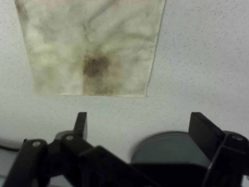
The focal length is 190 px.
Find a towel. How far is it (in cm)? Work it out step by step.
Position in the image: (94, 44)
Edge pixels: (25, 48), (155, 48)
Apparent size = 155 - 25 = 130 px
Real size: about 29.5 cm
Depth = focal length * real size / apparent size = 190 * 29.5 / 130 = 43.1 cm
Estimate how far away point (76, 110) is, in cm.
55.0
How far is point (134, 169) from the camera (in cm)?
8.0
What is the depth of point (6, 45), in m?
0.440
